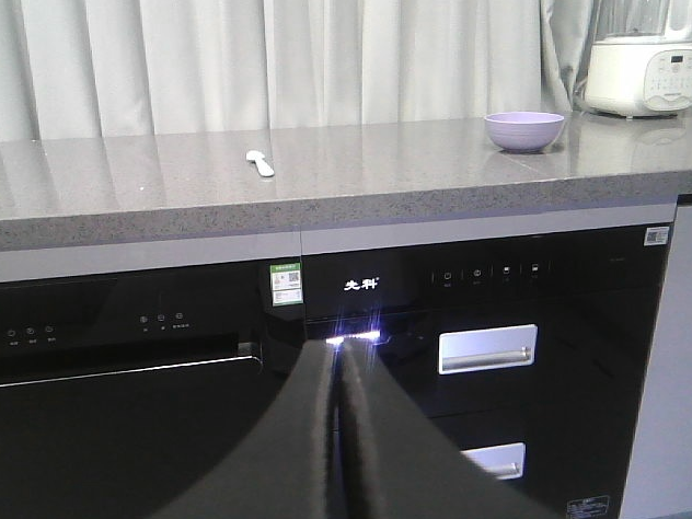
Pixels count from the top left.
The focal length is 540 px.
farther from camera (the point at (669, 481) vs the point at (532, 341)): The point at (669, 481).
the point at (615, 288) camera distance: 0.898 metres.
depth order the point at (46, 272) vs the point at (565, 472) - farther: The point at (565, 472).
